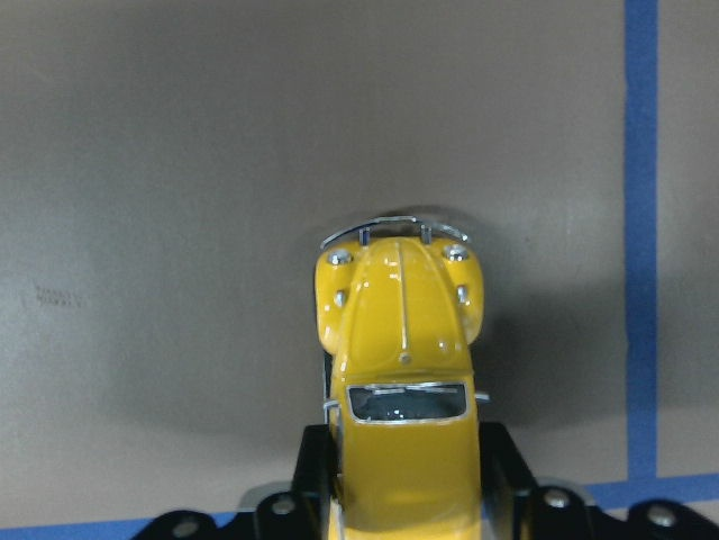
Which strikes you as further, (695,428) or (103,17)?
(695,428)

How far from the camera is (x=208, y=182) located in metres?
0.161

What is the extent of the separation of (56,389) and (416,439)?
4.75 inches

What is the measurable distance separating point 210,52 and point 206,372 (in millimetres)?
99

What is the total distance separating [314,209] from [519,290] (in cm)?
7.1

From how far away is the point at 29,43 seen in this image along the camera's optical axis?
15.3 cm

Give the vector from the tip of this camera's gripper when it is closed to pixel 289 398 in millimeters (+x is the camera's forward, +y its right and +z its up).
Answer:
(11, -37, 16)

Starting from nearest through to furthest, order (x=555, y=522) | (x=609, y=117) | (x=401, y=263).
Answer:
(x=555, y=522)
(x=401, y=263)
(x=609, y=117)

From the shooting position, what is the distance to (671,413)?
6.92 inches

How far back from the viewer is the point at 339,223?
163mm

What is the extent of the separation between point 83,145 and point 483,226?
12.5cm

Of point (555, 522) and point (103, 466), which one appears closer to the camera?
point (555, 522)

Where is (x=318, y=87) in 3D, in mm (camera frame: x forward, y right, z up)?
(157, -13, 56)

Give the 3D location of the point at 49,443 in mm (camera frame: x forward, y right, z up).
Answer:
(172, -104, -57)

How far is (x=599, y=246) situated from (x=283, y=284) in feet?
0.333

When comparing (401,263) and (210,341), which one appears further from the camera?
(210,341)

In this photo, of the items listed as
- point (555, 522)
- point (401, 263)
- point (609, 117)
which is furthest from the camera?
point (609, 117)

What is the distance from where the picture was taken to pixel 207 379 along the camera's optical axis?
0.558ft

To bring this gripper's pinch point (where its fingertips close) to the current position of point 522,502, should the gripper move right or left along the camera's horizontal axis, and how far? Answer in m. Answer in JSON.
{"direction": "right", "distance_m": 0.024}

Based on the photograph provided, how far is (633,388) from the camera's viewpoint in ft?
0.570

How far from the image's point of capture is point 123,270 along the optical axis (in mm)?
164

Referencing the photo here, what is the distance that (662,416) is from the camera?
0.176 metres

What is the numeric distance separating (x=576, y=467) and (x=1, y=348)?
0.637 ft

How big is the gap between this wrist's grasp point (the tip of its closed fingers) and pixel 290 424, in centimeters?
3.9

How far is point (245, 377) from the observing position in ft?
0.559

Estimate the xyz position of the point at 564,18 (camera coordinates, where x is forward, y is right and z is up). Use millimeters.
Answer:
(156, 60, 76)

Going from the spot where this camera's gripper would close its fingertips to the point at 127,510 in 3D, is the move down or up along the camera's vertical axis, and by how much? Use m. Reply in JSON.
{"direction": "down", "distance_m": 0.023}
